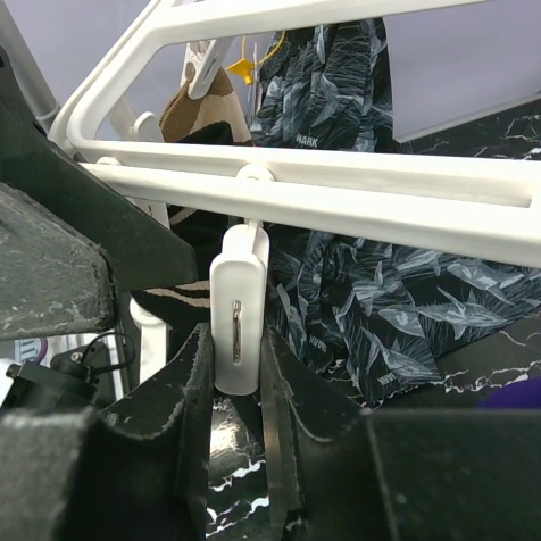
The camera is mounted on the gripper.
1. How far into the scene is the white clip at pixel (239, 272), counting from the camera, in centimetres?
12.0 cm
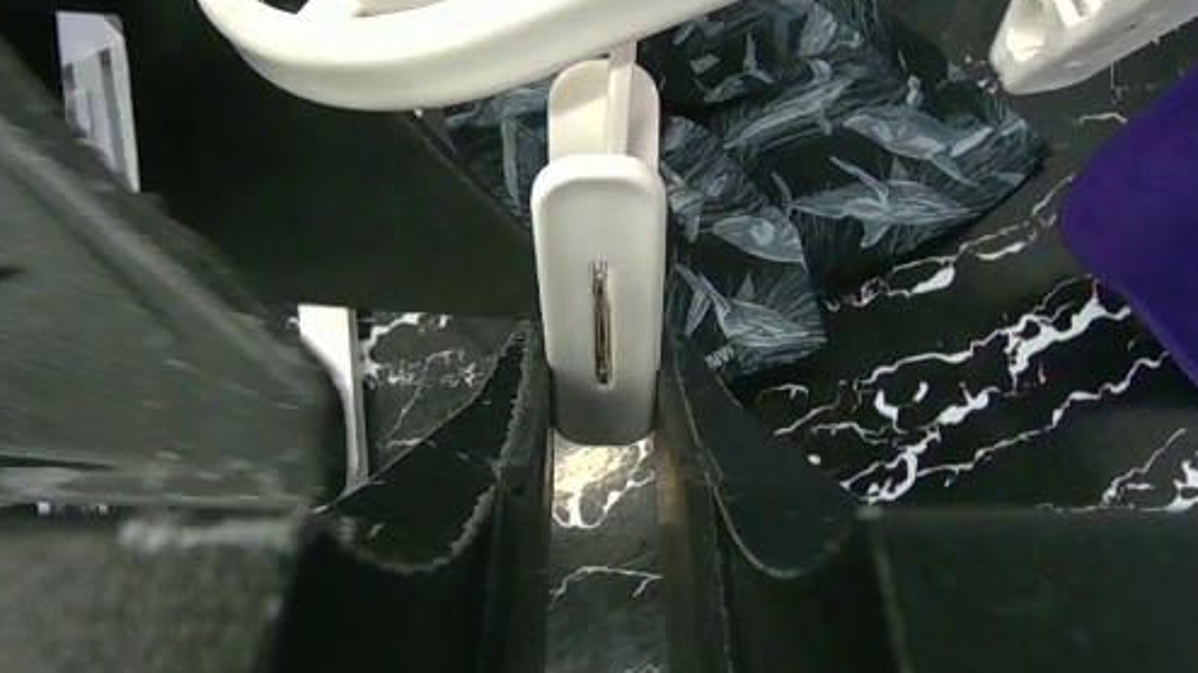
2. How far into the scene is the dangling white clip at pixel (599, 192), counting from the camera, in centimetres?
10.5 cm
